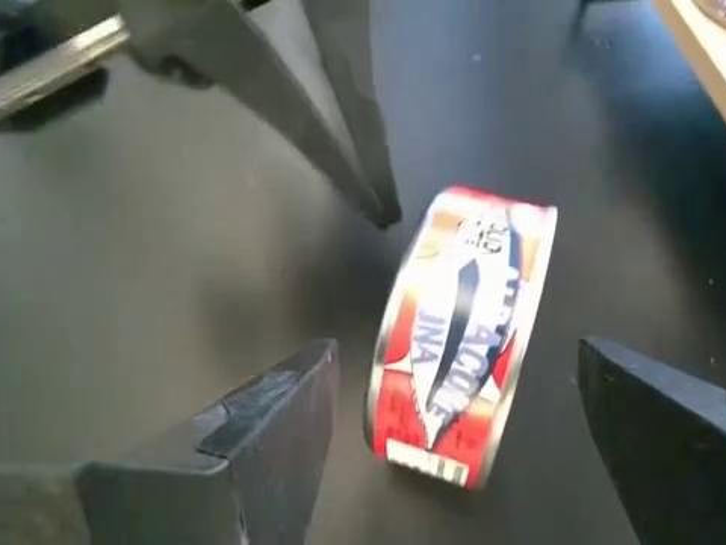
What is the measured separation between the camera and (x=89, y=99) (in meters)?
0.154

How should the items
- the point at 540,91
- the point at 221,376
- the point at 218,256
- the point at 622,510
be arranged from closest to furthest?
the point at 622,510, the point at 221,376, the point at 218,256, the point at 540,91

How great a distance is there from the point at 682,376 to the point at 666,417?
13mm

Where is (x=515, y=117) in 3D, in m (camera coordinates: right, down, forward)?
(0.079, -0.080, 0.247)

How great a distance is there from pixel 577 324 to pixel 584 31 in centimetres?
18.9

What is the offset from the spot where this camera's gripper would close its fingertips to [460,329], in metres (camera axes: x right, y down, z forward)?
(0.000, -0.006, 0.003)

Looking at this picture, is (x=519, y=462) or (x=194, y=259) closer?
(x=519, y=462)

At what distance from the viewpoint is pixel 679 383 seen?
74mm

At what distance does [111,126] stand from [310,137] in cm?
17.9

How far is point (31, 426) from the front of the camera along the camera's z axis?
0.641ft

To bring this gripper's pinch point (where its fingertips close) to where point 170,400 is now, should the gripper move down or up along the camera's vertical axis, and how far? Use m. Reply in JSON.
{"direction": "down", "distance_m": 0.030}

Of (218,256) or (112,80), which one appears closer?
(218,256)

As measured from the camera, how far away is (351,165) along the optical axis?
0.470 feet

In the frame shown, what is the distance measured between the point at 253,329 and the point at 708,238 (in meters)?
0.200

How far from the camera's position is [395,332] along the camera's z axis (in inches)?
4.56

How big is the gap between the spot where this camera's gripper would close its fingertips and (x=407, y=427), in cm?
2.3

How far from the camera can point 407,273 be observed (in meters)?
0.118

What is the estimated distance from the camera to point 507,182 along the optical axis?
0.227 meters

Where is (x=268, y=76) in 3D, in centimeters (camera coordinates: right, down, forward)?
(-2.4, -5.1, 13.0)

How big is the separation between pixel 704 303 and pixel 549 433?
8.7 cm

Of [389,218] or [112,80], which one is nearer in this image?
[389,218]

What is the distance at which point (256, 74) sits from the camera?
0.425 ft

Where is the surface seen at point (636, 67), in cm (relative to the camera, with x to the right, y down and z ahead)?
(15.1, -11.4, 25.6)

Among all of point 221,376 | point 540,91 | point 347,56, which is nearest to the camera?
point 347,56

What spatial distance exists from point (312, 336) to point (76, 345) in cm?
9.5

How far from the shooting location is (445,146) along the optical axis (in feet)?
0.791

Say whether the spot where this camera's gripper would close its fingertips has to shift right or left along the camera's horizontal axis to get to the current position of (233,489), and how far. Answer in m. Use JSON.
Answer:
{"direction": "left", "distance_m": 0.038}
